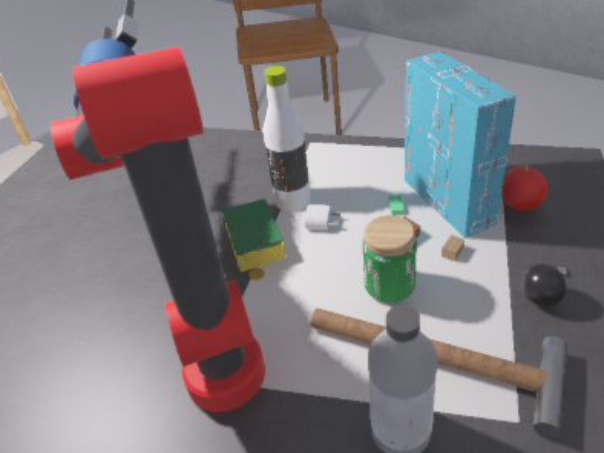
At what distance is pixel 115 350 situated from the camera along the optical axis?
70.9 cm

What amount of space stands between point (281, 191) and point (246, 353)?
29.2cm

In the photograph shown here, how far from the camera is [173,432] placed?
618mm

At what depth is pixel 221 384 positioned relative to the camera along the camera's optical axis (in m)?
0.612

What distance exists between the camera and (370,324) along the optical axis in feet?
2.157

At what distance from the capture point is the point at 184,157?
1.417 ft

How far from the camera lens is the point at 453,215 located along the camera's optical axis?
0.791 m

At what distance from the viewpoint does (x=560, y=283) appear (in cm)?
64.3

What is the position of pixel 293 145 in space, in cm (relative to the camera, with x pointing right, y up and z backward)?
(-1.2, 12.0, -79.4)

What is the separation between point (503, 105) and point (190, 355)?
18.41 inches

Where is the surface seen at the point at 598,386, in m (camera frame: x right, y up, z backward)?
(0.330, -0.178, -0.589)

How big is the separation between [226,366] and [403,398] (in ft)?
0.673

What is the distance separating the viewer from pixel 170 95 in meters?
0.381

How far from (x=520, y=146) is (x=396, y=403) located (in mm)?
621

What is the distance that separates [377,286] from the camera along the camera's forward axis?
27.19 inches

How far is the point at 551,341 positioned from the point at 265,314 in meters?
0.351

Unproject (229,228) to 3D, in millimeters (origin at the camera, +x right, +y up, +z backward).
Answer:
(-104, -1, -800)
